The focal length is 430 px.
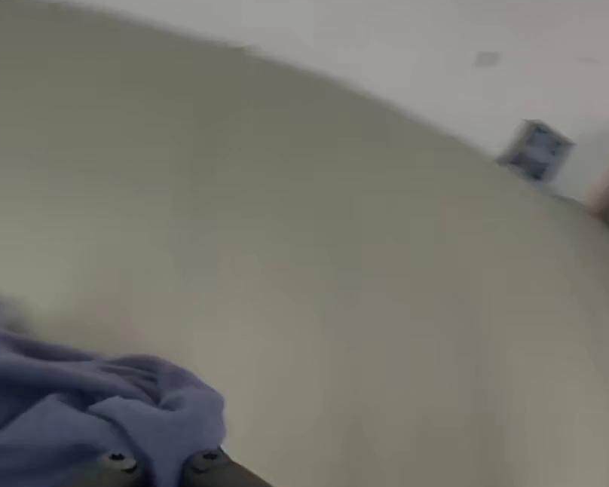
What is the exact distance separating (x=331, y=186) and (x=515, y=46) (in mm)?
720

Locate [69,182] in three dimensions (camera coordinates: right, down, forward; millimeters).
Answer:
(-220, -61, 361)

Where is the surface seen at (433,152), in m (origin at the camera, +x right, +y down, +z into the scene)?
(0.274, -0.183, 0.871)

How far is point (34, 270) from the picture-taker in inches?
10.98

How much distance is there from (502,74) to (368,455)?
96.8 cm

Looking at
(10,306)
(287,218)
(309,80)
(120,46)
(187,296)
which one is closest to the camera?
(10,306)

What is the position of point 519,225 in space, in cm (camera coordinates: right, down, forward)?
(43.0, -3.4, 80.1)

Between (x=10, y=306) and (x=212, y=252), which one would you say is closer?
(x=10, y=306)

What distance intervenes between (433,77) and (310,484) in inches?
35.96

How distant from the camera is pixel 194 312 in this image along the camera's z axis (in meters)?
0.33

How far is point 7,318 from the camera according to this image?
9.49 inches

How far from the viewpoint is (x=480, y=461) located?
355 millimetres

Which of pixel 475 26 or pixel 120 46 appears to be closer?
pixel 120 46

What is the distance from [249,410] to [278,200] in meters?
0.26

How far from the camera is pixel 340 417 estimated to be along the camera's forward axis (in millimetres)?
321

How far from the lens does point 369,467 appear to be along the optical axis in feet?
0.99

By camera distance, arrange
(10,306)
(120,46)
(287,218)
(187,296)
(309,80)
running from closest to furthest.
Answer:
(10,306)
(187,296)
(287,218)
(120,46)
(309,80)

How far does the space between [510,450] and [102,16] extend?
968 millimetres

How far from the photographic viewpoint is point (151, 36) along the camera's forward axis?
746 millimetres

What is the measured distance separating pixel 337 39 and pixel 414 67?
19.2cm

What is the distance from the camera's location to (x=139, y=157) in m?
0.43

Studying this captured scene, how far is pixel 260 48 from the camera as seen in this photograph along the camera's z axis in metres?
0.84
